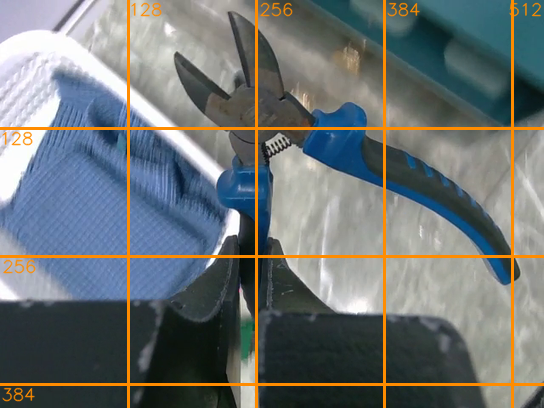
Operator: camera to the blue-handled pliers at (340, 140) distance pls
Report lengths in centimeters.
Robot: 10.8 cm.
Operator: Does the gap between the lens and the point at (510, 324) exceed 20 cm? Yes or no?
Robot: Yes.
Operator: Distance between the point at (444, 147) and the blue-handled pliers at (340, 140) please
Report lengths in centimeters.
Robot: 34.1 cm.
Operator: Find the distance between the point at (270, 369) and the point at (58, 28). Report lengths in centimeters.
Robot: 55.2 cm.
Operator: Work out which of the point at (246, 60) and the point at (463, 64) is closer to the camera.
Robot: The point at (246, 60).
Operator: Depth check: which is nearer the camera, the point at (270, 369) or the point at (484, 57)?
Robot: The point at (270, 369).
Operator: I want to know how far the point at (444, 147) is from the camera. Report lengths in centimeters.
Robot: 39.2 cm.
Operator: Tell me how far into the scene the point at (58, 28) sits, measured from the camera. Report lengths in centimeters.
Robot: 43.5 cm.
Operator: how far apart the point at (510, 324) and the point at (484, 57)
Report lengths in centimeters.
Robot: 29.3 cm.
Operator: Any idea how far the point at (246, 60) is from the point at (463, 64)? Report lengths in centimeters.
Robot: 29.4 cm.
